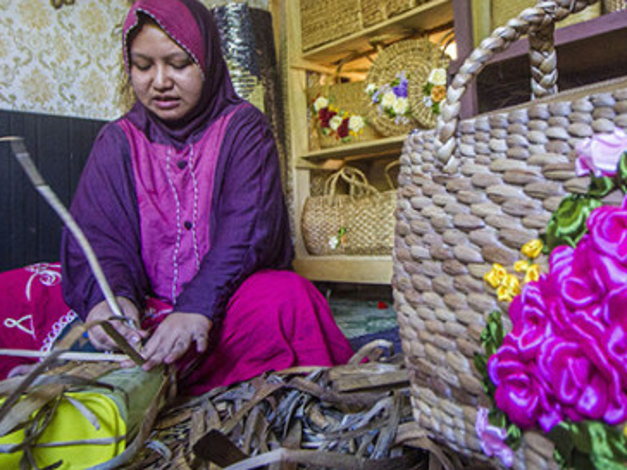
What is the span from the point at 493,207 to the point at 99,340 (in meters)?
0.74

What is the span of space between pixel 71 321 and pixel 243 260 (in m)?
0.44

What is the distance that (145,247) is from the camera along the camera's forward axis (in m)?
1.32

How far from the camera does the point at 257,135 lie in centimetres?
133

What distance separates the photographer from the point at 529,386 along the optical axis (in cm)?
36

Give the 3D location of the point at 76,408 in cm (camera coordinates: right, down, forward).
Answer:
(-27, 21, 73)

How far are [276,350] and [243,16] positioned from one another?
1.88m

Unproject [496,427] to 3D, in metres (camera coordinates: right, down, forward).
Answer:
(0.15, 0.15, 0.40)

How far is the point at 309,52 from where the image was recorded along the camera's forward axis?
8.58ft

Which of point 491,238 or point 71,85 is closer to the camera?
point 491,238

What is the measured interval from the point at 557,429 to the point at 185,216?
3.53 feet

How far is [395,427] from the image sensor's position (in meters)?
0.69

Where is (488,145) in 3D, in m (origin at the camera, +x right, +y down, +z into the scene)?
(0.15, -0.07, 0.42)

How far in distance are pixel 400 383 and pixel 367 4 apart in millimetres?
1904

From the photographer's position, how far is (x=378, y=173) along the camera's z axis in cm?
267

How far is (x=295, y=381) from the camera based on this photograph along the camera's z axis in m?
0.93

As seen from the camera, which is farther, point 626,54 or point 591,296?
point 626,54

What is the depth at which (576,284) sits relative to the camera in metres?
0.33

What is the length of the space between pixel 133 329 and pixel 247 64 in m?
1.87

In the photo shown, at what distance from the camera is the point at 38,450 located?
73cm

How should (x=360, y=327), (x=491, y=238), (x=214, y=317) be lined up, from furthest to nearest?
(x=360, y=327) → (x=214, y=317) → (x=491, y=238)

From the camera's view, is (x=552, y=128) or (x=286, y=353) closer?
(x=552, y=128)

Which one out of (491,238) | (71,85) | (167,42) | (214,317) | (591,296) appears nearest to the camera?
(591,296)
